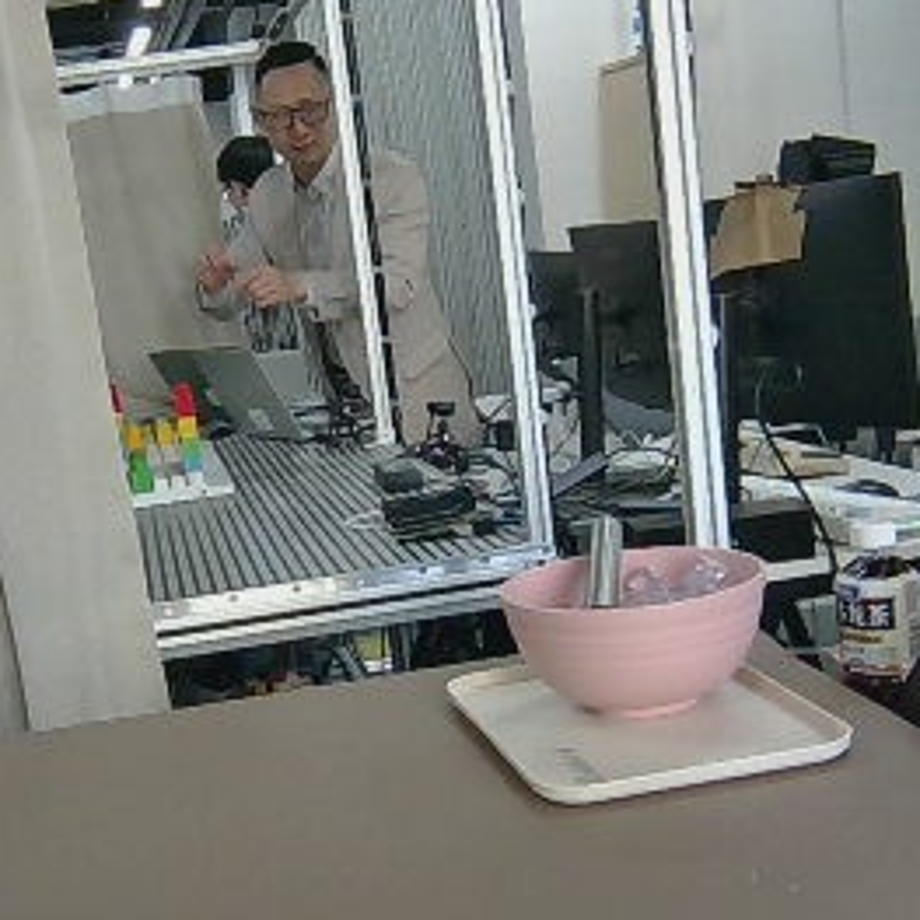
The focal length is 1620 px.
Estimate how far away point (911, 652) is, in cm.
118.9
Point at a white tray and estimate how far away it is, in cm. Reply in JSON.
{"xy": [575, 753], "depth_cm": 113.1}
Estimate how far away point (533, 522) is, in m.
2.079
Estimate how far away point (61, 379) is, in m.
1.921
